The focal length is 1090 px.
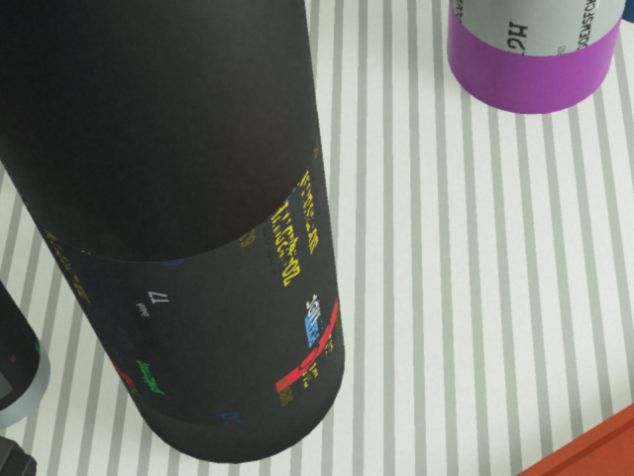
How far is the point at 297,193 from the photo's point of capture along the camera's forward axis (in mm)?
297

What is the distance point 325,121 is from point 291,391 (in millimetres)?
160

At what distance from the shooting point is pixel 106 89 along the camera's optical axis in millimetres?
225

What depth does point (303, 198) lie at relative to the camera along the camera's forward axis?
0.303 meters

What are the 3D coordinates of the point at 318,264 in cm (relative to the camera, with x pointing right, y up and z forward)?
(0.0, -0.8, 34.0)

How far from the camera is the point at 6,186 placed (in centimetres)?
49.3

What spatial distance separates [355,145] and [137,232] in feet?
0.757

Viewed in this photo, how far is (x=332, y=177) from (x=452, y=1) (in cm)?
9.2

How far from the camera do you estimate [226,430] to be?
38.8cm

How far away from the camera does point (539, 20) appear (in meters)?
0.441

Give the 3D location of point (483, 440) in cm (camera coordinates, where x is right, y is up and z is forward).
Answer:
(6.3, -7.7, 41.5)

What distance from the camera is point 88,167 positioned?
249mm

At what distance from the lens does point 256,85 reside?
0.813ft

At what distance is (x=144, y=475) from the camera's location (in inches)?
16.44

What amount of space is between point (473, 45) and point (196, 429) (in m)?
0.206

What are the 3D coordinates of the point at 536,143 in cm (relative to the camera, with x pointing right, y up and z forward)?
(9.7, 4.2, 48.5)

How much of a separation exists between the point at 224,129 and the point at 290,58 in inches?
0.97
